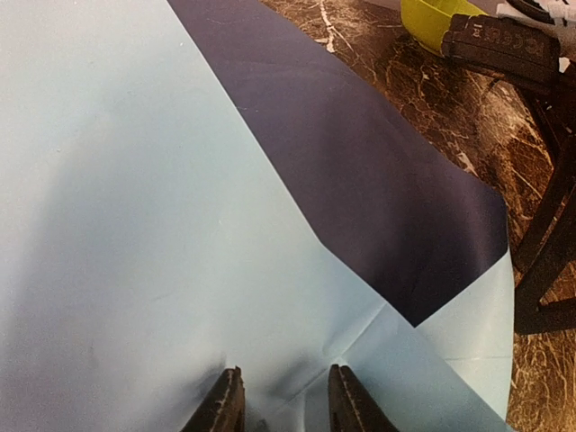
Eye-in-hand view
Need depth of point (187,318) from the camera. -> 10.4cm.
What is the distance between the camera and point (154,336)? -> 9.9cm.
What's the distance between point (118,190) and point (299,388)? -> 11.2cm.
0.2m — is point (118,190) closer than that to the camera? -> Yes.
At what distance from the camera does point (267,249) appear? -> 12.5cm.
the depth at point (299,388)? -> 9.6cm.
